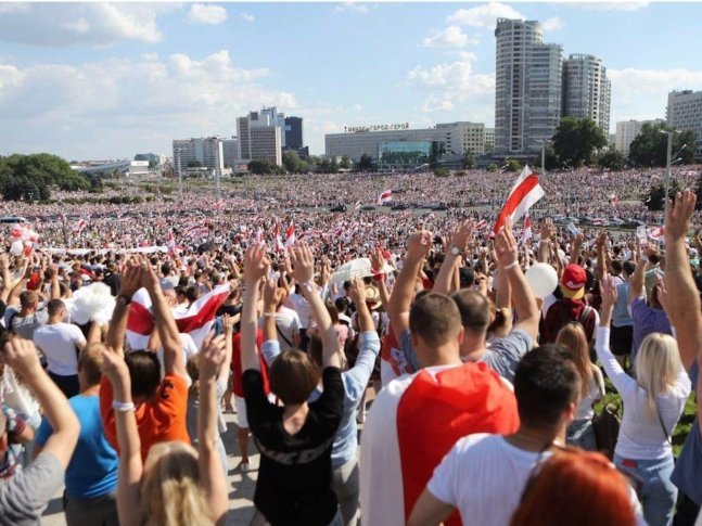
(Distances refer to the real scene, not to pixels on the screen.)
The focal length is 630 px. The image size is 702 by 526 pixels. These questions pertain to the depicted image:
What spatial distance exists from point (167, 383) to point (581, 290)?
363cm

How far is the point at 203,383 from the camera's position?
8.05 ft

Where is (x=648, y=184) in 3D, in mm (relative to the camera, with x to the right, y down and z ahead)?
(28519, -7494, 60500)

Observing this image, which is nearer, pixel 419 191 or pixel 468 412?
pixel 468 412

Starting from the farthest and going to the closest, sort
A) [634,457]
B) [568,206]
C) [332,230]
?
[568,206] → [332,230] → [634,457]

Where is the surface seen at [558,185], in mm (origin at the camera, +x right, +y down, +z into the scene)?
(20743, -7711, 63125)

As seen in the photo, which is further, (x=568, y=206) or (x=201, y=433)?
(x=568, y=206)

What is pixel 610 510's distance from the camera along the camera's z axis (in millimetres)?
1516

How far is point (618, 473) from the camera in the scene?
62.2 inches

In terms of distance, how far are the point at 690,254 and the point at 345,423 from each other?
15507mm

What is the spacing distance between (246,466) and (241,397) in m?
0.59

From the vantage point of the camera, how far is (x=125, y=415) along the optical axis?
98.7 inches

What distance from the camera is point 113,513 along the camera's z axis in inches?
124

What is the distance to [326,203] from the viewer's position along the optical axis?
226 ft

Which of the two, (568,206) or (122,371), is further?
(568,206)

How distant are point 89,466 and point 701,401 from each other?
269 cm

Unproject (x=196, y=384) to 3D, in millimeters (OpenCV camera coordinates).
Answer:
(-1095, 863, 4480)

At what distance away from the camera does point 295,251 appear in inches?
128

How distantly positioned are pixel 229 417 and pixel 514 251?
403cm

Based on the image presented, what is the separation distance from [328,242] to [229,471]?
75.8 ft

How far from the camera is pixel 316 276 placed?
410 inches

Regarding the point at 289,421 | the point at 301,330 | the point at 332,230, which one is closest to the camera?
the point at 289,421

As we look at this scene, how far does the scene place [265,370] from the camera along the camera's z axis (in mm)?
4043
